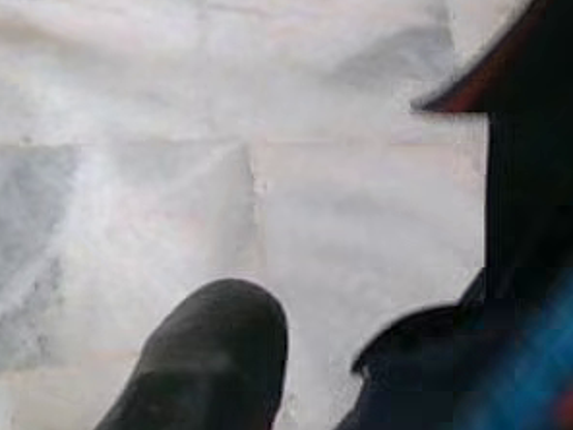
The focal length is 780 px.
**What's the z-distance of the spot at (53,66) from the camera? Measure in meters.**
0.920 m, roughly.

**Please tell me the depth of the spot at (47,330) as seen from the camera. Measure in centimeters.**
Its depth is about 77.7 cm.

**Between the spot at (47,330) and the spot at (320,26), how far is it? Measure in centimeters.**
Straight line: 49.7 cm.

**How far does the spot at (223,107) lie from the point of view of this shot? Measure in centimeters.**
About 92.6 cm.

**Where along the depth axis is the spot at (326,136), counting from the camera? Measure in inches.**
The camera is 36.5 in from the spot at (326,136).

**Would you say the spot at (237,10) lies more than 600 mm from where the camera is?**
Yep

